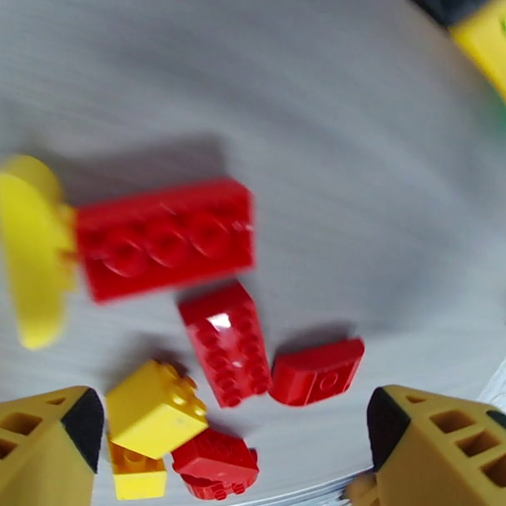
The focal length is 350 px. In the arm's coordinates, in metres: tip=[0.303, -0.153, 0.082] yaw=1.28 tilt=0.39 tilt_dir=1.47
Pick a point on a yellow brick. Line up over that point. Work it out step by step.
Yellow brick: at (156, 414)
Spot straight below the gripper: (165, 292)
Offset right in the image: about -0.017 m
Offset up in the image: about -0.045 m
Image right, in the arm's axes = (cos(yaw), sin(yaw)) = (cos(1.28), sin(1.28)) = (0.287, 0.958)
Image up, in the arm's axes = (-sin(yaw), cos(yaw)) = (-0.958, 0.287)
Move = offset right * image right + offset up * image up = -0.017 * (0.287, 0.958) + (-0.045) * (-0.958, 0.287) = (0.038, -0.029) m
Goal = tip + move = (0.303, -0.153) + (0.038, -0.029) = (0.341, -0.182) m
Length of the move = sqrt(0.038^2 + (-0.029)^2) = 0.048 m
Lined up before the move (within 0.02 m)? 0.048 >= 0.02, so no
